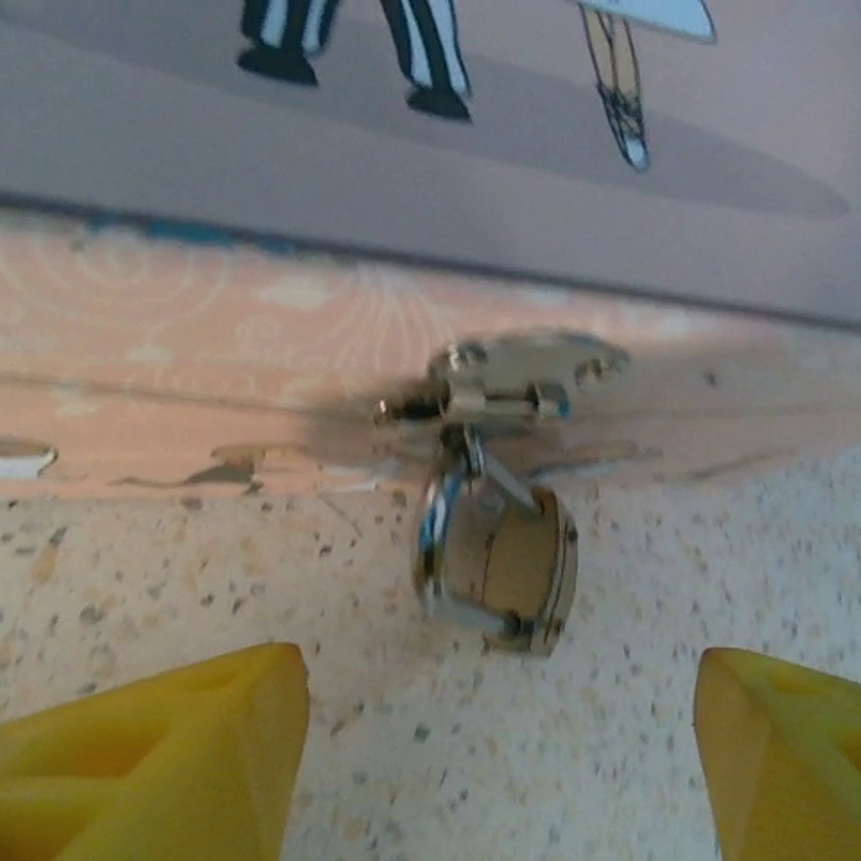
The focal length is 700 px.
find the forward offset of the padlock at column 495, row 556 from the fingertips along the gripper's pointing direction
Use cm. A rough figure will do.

4

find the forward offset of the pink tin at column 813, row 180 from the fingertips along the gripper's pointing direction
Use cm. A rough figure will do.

3

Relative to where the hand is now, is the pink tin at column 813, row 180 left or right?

right

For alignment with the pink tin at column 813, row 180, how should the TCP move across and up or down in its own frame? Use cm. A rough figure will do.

right: 4, up: 6

